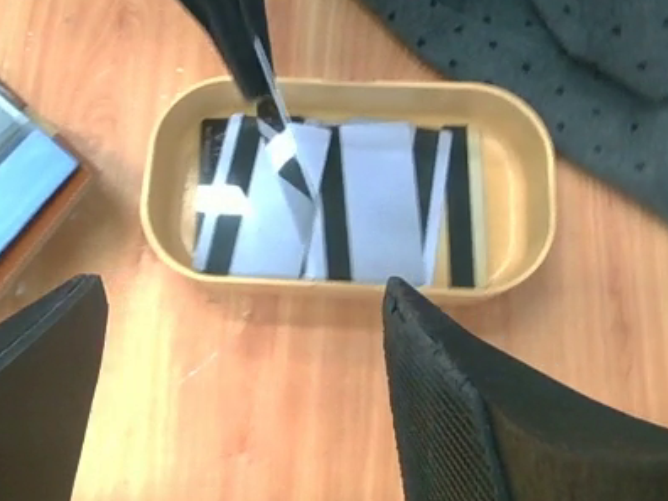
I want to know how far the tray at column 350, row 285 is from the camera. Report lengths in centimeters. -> Roughly 34 centimeters.
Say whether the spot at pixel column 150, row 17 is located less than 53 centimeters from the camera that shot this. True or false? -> true
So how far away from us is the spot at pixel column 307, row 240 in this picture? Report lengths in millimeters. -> The depth is 365 millimeters.
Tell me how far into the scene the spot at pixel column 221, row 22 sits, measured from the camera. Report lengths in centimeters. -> Around 22 centimeters.
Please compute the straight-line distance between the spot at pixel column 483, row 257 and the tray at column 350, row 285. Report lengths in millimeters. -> ~75 millimeters
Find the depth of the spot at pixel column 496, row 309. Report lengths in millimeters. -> It's roughly 371 millimeters from the lens.
